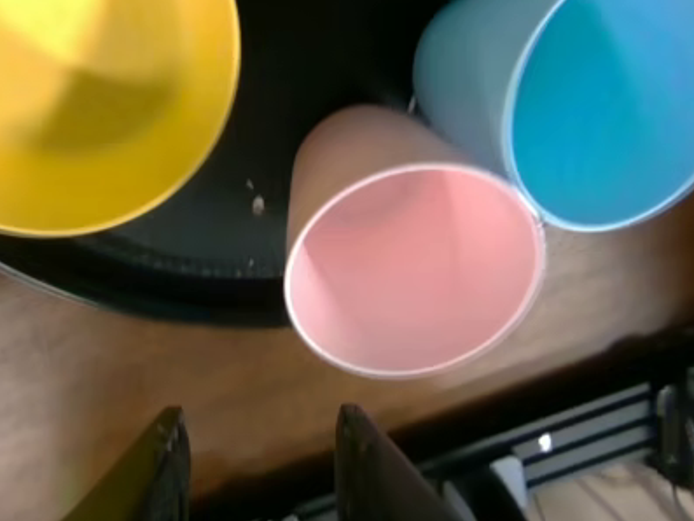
- If the pink cup at x=415, y=268 were in the middle of the frame, which direction, right or left, would the camera turn to put the blue cup at x=589, y=65 there instead?
= right
- If this photo were rotated a quarter turn anticlockwise, which part would the blue cup at x=589, y=65 end up in, bottom or top?
= top
